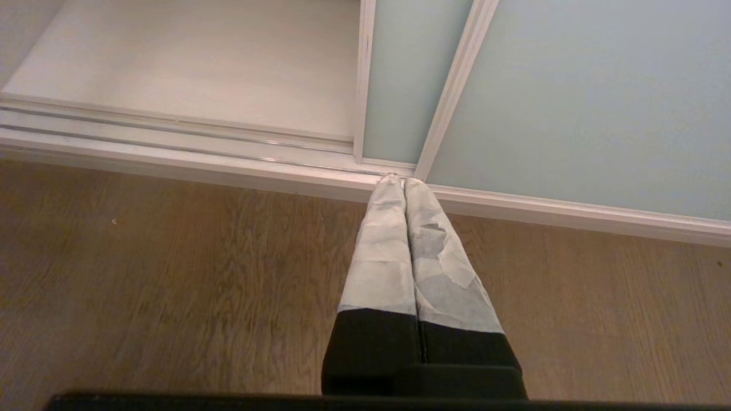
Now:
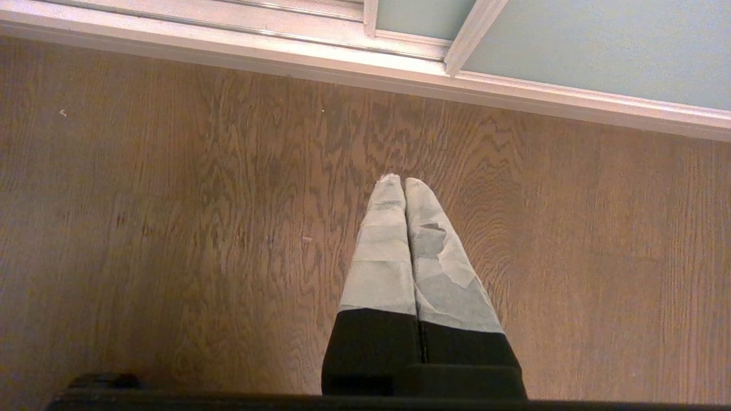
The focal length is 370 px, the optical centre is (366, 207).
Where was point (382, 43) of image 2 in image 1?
[367, 167]
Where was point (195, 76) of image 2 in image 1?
[223, 194]
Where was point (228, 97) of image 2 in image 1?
[247, 209]
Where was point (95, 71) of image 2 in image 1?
[145, 191]
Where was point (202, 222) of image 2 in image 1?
[214, 310]
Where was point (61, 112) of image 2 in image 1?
[113, 220]
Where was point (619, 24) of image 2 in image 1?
[522, 145]
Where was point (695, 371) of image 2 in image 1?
out of view
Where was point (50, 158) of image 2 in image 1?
[94, 256]
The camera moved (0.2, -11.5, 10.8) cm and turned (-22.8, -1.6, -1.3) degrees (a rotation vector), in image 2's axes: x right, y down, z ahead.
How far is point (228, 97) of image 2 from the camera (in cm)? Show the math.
Same point in image 1: (247, 209)
Lens distortion: small
With the camera's turn undone = (247, 209) rotated by (22.8, 1.6, 1.3) degrees = (251, 52)
Shift in y = 52 - 97 = -45 px
Pixels from centre = 52 - 207 = -155 px
Depth = (focal length * move down - pixels from centre * move ahead) / shift = (370 * (-11.5) - (-155) * 10.8) / (-45) = (-4255 - (-1674)) / (-45) = -2581 / (-45) = 57.4 cm
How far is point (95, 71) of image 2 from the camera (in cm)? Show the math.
Same point in image 1: (145, 191)
Lens distortion: small
With the camera's turn undone = (145, 191) rotated by (22.8, 1.6, 1.3) degrees = (139, 28)
Shift in x = 139 - 95 = 44 px
Pixels from centre = 139 - 366 = -227 px
Depth = (focal length * move right - pixels from centre * move ahead) / shift = (370 * 0.2 - (-227) * 10.8) / 44 = (74 - (-2451.6)) / 44 = 2525.6 / 44 = 57.4 cm
